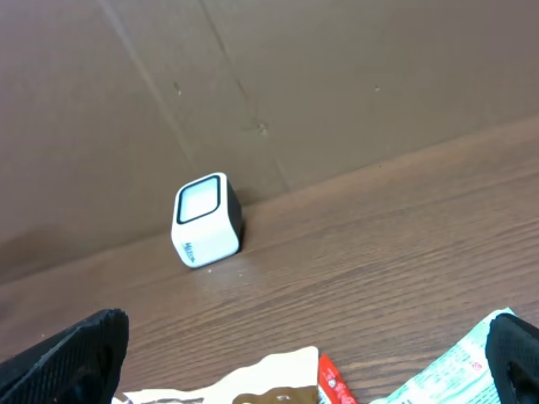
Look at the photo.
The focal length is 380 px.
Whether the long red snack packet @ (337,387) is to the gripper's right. Yes
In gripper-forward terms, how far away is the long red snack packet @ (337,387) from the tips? About 4.7 in
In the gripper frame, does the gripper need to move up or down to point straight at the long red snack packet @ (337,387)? Down
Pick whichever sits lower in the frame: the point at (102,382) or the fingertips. The point at (102,382)
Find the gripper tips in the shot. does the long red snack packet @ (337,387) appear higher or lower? Lower
